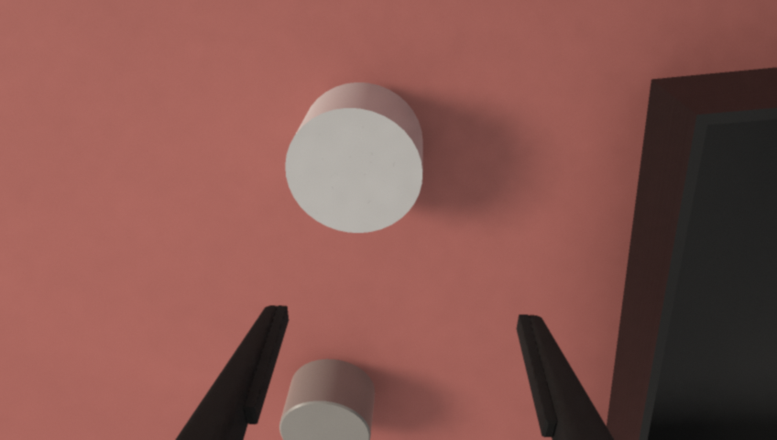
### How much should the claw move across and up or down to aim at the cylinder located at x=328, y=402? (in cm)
Left: 3.0 cm; down: 9.5 cm

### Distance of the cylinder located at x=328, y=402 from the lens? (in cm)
Approximately 21.8 cm

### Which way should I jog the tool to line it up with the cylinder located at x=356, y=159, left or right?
Left

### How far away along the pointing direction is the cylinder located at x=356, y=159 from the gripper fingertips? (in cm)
Approximately 5.5 cm

